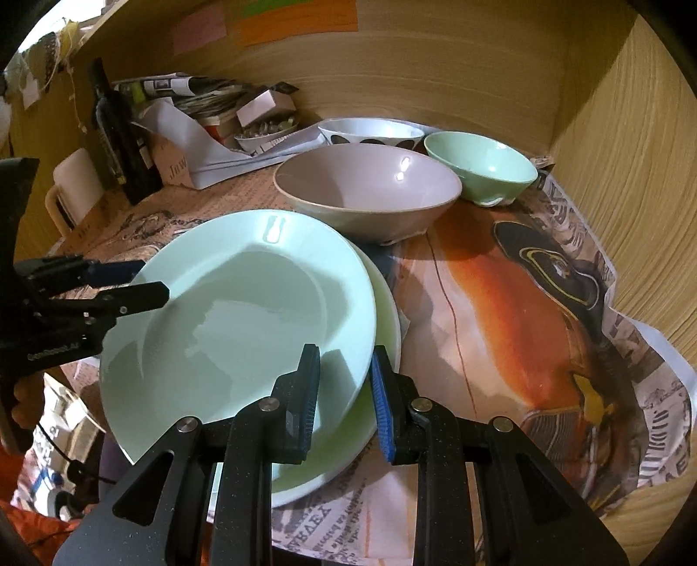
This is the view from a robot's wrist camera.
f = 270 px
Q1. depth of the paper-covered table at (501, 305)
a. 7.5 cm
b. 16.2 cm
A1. b

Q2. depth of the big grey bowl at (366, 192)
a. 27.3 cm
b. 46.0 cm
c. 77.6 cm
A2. a

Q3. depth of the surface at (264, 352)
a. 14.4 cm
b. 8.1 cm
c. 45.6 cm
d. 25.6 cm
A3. a

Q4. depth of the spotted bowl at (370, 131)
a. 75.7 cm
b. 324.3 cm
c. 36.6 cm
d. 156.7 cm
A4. c

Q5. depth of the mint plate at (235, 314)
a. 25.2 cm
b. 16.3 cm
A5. b

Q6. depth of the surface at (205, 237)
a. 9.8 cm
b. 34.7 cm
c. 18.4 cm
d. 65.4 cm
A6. c

